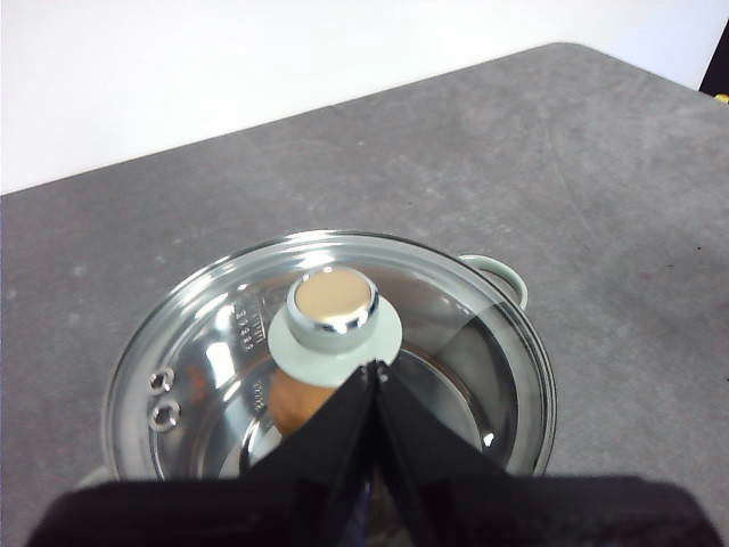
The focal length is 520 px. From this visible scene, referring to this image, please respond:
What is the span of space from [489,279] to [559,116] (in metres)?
0.543

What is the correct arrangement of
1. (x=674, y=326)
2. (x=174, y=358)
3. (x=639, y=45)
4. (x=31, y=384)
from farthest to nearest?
(x=639, y=45) → (x=674, y=326) → (x=31, y=384) → (x=174, y=358)

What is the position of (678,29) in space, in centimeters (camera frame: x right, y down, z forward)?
(68.7, -55.3, 116.7)

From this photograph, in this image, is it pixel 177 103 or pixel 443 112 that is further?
pixel 443 112

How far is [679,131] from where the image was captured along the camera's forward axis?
75.0cm

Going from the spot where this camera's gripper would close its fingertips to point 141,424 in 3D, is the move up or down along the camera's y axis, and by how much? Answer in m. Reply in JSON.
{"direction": "down", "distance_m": 0.052}

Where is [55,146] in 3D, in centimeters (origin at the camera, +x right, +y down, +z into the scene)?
(-39.5, -15.9, 64.7)

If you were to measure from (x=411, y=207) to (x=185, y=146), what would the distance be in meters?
0.341

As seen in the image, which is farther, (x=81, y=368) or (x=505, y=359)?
(x=81, y=368)

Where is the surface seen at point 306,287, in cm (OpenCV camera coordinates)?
(-3.3, 0.7, 26.1)

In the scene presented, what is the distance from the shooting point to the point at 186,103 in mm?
701

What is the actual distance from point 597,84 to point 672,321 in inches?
20.51

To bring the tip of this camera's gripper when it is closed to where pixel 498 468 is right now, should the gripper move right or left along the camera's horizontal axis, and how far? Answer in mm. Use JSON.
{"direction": "right", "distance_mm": 19}

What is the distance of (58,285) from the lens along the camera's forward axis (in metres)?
0.539

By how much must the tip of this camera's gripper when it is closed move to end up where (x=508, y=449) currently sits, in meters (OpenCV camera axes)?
(0.073, 0.068, 0.147)

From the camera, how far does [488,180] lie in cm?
66.4

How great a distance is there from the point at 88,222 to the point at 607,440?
0.588 meters

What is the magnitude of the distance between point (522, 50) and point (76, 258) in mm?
823

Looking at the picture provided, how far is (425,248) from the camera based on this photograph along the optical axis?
363mm

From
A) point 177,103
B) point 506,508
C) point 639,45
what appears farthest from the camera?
point 639,45

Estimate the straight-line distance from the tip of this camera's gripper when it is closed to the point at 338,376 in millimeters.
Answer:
125

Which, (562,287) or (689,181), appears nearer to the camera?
(562,287)

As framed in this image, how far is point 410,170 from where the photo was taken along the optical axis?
0.682m

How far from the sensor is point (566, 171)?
0.678 meters

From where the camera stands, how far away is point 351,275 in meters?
0.266

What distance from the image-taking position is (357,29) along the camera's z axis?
767mm

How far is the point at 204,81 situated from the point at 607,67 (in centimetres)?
67.7
